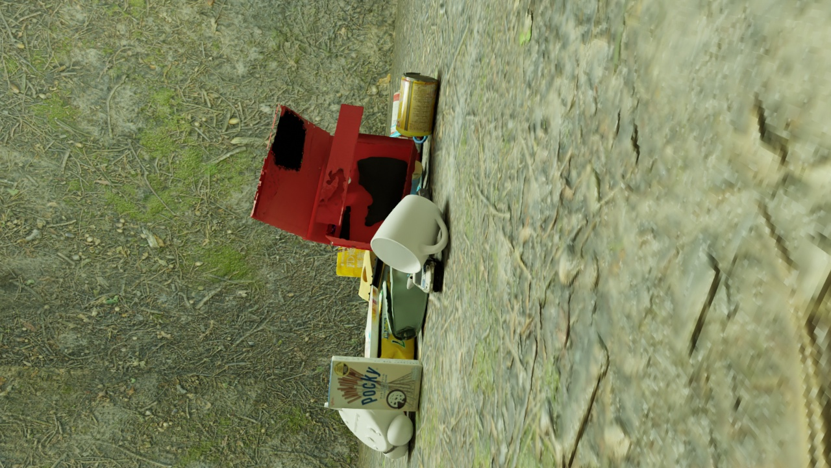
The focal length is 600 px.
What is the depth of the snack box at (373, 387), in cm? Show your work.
Opposite edges: (329, 381), (421, 386)
Physical span ≈ 15.2 cm
Span in the image = √((421 − 329)² + (386 − 381)²) = 92 px
Distance = focal length × physical span ÷ span in the image = 600 × 15.2 ÷ 92 = 99.1 cm
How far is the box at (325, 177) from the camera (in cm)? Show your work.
Opposite edges: (265, 157), (409, 193)
Physical span ≈ 26.8 cm
Span in the image = √((409 − 265)² + (193 − 157)²) = 148 px
Distance = focal length × physical span ÷ span in the image = 600 × 26.8 ÷ 148 = 108.6 cm
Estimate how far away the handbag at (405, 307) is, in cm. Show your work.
Opposite edges: (407, 273), (407, 339)
Physical span ≈ 11.4 cm
Span in the image = 339 − 273 = 66 px
Distance = focal length × physical span ÷ span in the image = 600 × 11.4 ÷ 66 = 103.6 cm
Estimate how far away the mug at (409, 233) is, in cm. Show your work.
Opposite edges: (437, 205), (385, 264)
Physical span ≈ 11.1 cm
Span in the image = √((437 − 385)² + (264 − 205)²) = 79 px
Distance = focal length × physical span ÷ span in the image = 600 × 11.1 ÷ 79 = 84.3 cm
